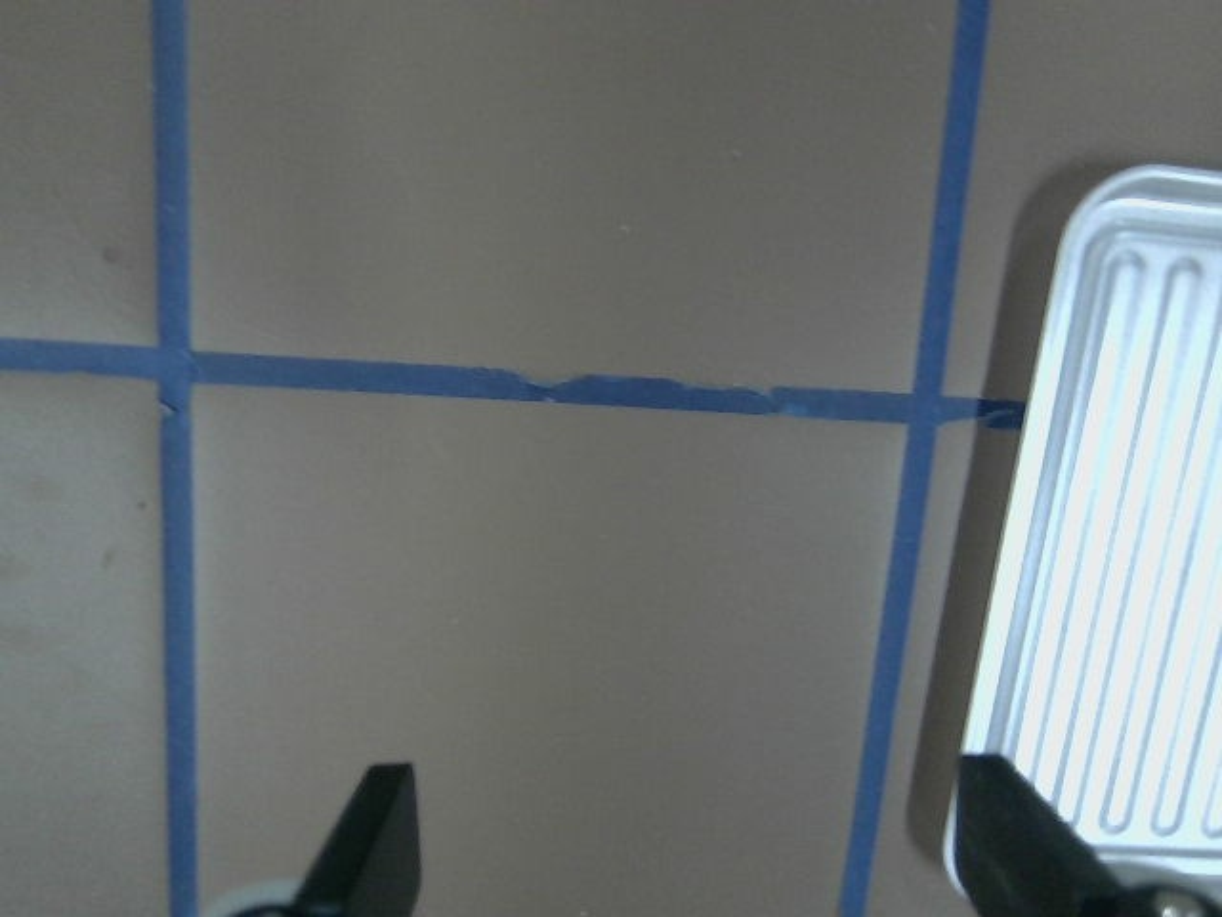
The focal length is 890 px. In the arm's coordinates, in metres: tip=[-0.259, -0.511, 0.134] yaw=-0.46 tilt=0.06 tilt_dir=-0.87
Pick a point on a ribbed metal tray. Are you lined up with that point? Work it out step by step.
Ribbed metal tray: pixel (1096, 692)
Spot straight below the gripper: (628, 575)
Offset right in the image ≈ 0.165 m
Offset up in the image ≈ -0.050 m
Image right, in the arm's axes = (cos(yaw), sin(yaw)) = (cos(-0.46), sin(-0.46)) = (0.896, -0.444)
Image up, in the arm's axes = (-sin(yaw), cos(yaw)) = (0.444, 0.896)
Move = offset right × image right + offset up × image up = 0.165 × (0.896, -0.444) + (-0.050) × (0.444, 0.896) = (0.126, -0.118) m
Target = tip + move = (-0.259, -0.511) + (0.126, -0.118) = (-0.133, -0.629) m
Distance to move = √(0.126² + (-0.118)²) = 0.173 m
Lined up (within 0.02 m)? 0.173 ≥ 0.02, so no
